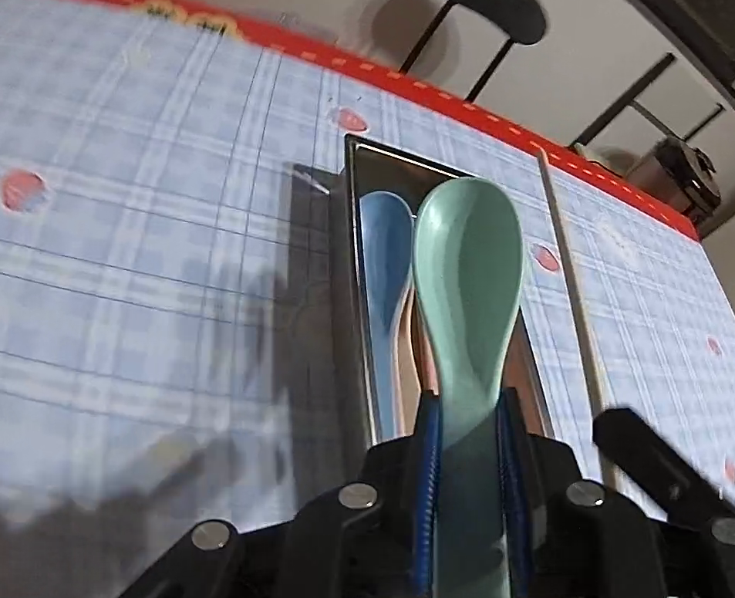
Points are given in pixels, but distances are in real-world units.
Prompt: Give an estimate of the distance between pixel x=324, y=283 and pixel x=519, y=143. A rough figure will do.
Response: 0.30 m

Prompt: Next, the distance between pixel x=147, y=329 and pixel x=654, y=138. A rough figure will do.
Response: 1.66 m

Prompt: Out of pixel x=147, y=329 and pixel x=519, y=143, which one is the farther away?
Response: Pixel x=519, y=143

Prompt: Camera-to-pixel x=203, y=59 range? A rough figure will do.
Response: 0.29 m

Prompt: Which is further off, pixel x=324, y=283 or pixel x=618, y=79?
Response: Pixel x=618, y=79

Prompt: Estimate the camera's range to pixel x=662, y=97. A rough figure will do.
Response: 1.19 m

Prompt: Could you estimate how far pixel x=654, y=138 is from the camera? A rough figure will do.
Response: 1.34 m

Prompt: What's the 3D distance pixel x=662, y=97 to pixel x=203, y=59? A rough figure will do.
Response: 1.45 m

